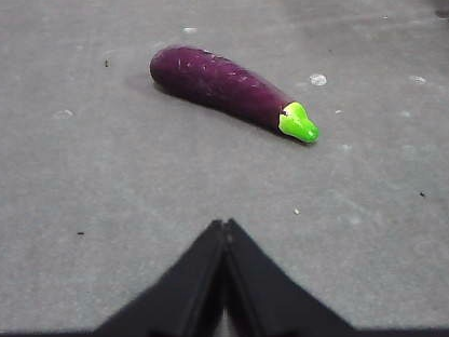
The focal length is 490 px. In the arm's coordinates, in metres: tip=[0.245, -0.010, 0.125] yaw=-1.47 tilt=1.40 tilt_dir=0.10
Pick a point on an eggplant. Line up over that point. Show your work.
Eggplant: at (196, 76)
Going straight down, the gripper lands: below the picture
Gap right in the picture ≈ -0.022 m
Gap up in the picture ≈ 0.280 m
Picture right, in the arm's axes = (cos(yaw), sin(yaw)) = (cos(-1.47), sin(-1.47)) = (0.101, -0.995)
Picture up, in the arm's axes = (-sin(yaw), cos(yaw)) = (0.995, 0.101)
Move = gap right × picture right + gap up × picture up = -0.022 × (0.101, -0.995) + 0.280 × (0.995, 0.101) = (0.276, 0.050) m
New position = tip + move = (0.245, -0.010) + (0.276, 0.050) = (0.521, 0.040) m
Distance to move = √(0.276² + 0.050²) = 0.280 m
Lined up before moving (within 0.02 m)? 0.280 ≥ 0.02, so no
